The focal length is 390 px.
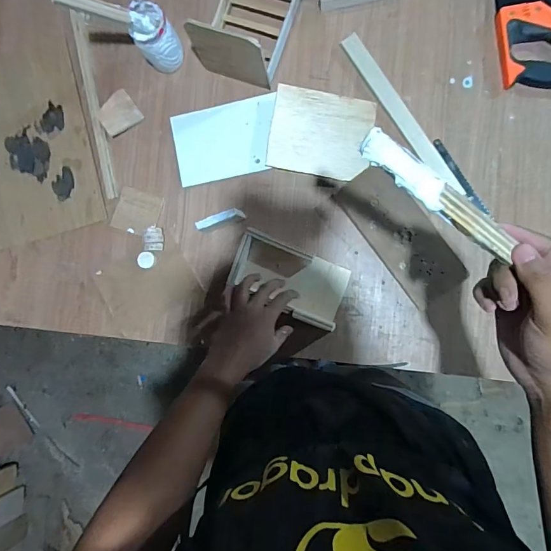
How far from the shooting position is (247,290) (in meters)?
0.579

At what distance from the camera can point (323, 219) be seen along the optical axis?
0.646 m

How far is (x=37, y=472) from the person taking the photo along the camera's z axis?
1.419m

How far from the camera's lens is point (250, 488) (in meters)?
0.328

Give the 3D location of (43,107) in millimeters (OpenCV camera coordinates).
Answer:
(-406, -295, 692)

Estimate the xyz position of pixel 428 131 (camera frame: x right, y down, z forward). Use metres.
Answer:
(0.246, -0.231, 0.621)

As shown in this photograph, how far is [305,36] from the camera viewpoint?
649 millimetres

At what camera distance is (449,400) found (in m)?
1.322

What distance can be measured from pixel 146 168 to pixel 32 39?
1.027 ft

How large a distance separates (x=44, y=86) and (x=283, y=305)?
1.893 ft

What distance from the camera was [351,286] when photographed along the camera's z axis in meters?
0.633

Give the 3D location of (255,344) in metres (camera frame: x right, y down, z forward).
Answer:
(-0.027, 0.092, 0.526)

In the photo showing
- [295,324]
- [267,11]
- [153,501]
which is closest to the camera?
[153,501]

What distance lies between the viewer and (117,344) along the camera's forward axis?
144.8cm

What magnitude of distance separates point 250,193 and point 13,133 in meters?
0.437

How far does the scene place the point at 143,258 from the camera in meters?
0.654

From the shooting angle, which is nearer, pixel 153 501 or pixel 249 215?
pixel 153 501

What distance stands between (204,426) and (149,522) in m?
0.107

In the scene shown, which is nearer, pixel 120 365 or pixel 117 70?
pixel 117 70

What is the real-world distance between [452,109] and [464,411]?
107.2 cm

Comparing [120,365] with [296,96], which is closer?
[296,96]

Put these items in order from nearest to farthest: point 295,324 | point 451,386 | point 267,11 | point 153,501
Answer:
point 153,501, point 295,324, point 267,11, point 451,386

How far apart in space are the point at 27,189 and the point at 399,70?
665mm
